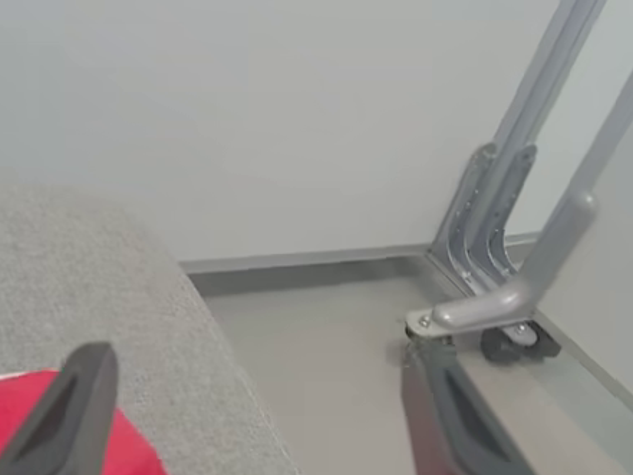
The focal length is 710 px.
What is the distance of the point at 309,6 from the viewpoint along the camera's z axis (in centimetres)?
70.1

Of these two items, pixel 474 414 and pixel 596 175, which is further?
pixel 596 175

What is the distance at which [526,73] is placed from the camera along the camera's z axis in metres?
0.900

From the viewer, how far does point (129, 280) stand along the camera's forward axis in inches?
12.80

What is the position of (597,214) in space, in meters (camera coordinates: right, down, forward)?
(0.313, -0.024, 0.835)

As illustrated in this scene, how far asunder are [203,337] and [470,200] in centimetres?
72.1

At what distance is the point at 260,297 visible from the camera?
0.886 metres

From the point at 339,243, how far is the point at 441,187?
154mm

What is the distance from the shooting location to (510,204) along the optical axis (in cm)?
100.4

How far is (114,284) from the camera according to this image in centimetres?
31.7

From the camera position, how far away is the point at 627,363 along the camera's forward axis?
80.2 centimetres

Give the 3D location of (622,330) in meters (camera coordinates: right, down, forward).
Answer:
(0.333, 0.104, 0.808)

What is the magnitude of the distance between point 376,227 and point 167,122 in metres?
0.346

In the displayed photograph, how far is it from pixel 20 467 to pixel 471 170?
915 millimetres

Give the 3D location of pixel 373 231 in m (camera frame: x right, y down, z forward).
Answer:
(0.072, -0.006, 0.942)

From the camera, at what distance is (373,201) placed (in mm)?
907

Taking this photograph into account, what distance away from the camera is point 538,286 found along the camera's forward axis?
90.0cm

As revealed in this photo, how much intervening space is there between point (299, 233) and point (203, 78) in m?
0.257

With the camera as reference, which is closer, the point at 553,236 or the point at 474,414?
the point at 474,414

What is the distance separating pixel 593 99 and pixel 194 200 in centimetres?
53.1
